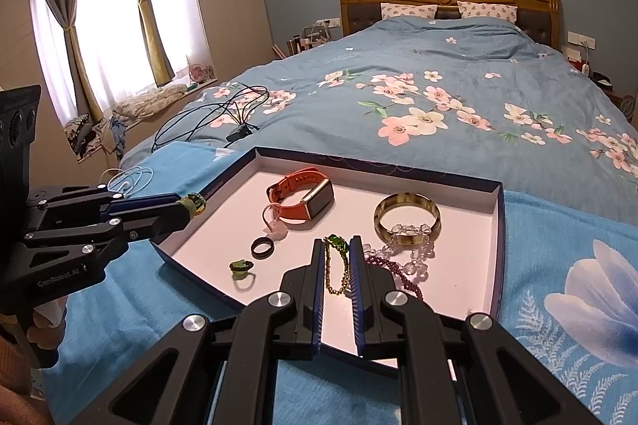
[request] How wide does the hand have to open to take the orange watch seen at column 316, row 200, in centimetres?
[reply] 6.0 cm.
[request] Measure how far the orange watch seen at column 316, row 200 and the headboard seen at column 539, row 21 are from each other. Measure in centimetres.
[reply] 210.3 cm.
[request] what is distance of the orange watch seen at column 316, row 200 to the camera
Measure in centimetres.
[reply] 26.5 cm.
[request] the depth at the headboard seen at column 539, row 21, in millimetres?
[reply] 1290 mm.
